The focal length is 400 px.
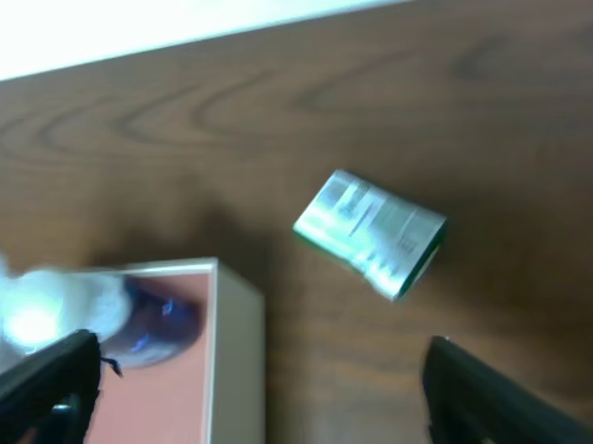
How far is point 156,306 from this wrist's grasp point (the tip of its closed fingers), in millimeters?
173

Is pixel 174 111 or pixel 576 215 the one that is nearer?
pixel 576 215

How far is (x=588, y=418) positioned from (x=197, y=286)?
234mm

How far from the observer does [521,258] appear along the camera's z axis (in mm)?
277

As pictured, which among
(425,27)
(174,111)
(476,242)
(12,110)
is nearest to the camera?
(476,242)

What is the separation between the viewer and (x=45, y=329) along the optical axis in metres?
0.19

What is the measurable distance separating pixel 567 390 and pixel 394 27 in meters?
0.31

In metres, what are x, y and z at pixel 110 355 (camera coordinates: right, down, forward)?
(-0.115, 0.083, 0.237)

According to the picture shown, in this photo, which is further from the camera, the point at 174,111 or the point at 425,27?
the point at 174,111

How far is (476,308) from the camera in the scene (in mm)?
271

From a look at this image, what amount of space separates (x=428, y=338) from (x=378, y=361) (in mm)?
35

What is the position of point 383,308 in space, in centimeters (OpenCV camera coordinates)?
(5.9, 6.0, 28.3)

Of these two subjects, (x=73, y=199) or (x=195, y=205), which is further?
(x=73, y=199)

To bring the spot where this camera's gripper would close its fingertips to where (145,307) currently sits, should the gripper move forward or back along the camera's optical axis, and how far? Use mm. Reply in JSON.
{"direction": "forward", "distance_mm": 142}

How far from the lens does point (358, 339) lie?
27.9 centimetres

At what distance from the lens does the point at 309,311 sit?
294mm

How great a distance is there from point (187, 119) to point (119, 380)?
0.811 feet

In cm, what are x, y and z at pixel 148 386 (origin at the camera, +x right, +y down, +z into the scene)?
(-11.3, 12.6, 29.6)

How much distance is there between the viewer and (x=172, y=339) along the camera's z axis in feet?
0.88

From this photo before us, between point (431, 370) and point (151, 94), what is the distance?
1.355ft

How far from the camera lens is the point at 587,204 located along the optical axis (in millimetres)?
281

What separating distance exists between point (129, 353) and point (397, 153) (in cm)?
24.4

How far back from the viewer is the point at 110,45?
1.447 ft

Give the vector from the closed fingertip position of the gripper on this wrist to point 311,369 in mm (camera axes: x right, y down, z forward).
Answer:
(20, 67, 184)

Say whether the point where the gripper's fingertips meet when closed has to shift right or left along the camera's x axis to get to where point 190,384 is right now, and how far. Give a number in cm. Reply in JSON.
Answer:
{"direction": "left", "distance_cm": 6.9}

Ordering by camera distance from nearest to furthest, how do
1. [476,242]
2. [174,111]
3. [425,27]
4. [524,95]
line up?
[476,242] → [524,95] → [425,27] → [174,111]

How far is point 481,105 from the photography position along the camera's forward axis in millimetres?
324
